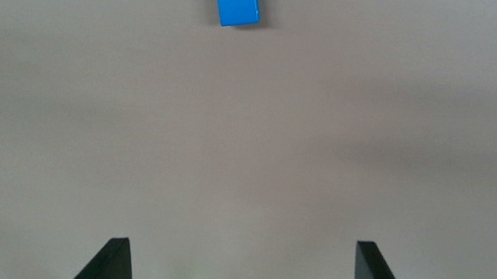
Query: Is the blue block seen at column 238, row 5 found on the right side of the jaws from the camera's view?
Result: No
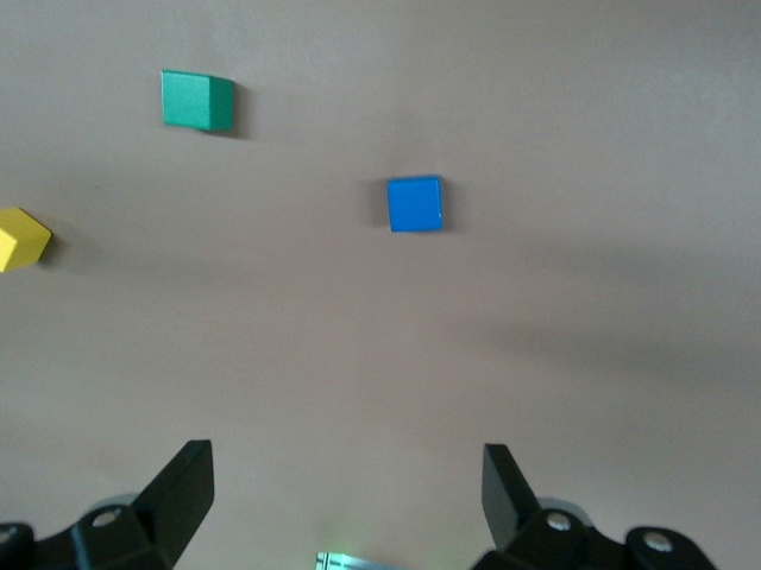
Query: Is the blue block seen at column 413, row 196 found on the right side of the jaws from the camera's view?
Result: Yes
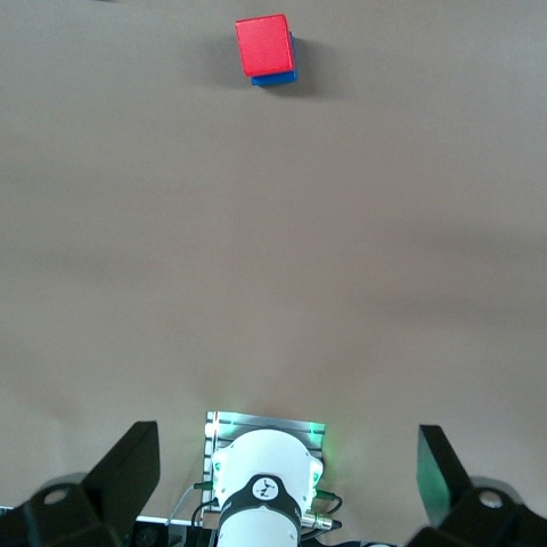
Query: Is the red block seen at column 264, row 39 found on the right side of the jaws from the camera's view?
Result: No
